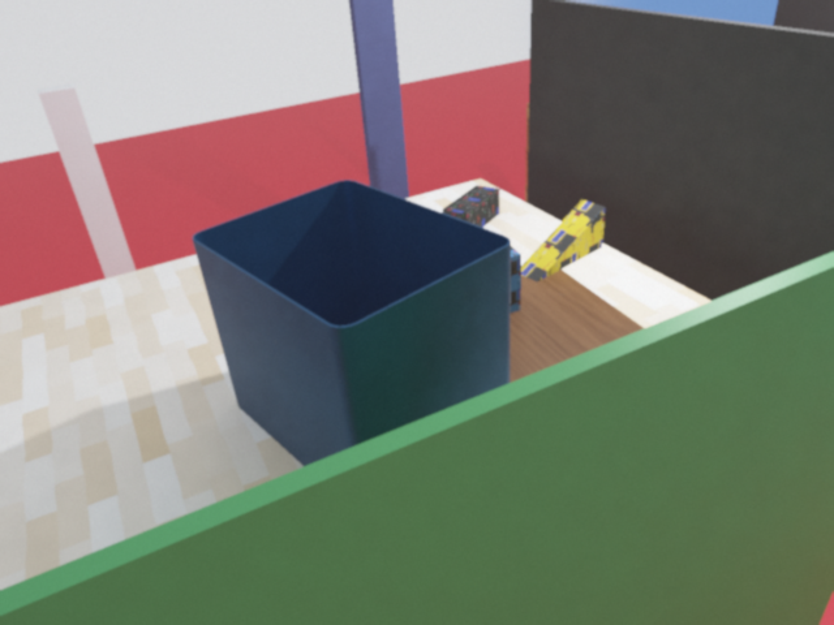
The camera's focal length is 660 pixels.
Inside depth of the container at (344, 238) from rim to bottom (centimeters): 28
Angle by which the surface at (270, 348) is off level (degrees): 90
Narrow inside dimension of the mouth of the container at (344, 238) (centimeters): 26
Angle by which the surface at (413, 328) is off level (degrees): 90
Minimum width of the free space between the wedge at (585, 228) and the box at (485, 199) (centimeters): 18
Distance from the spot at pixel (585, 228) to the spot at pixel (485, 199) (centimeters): 26
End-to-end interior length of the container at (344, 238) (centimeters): 34
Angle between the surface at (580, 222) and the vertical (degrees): 66
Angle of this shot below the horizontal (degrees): 32
